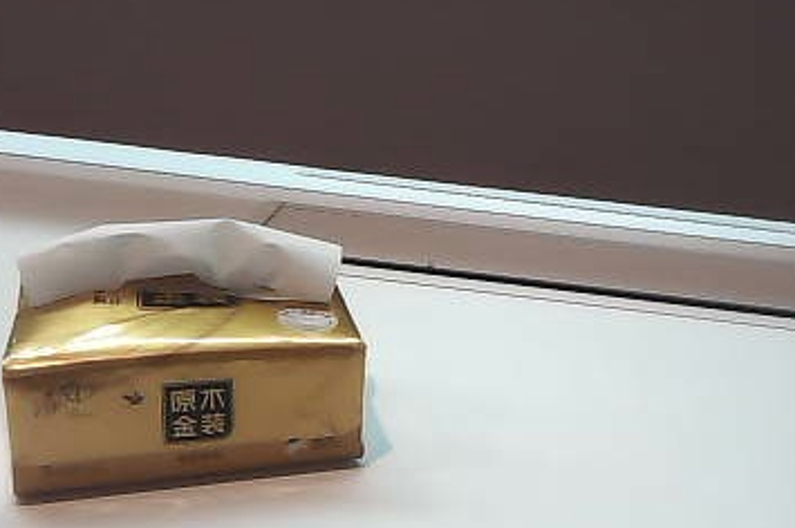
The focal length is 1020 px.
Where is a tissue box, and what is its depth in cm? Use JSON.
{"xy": [148, 383], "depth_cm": 39.0}
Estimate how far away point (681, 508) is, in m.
0.429
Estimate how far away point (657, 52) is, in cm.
69.0
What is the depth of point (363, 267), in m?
0.638
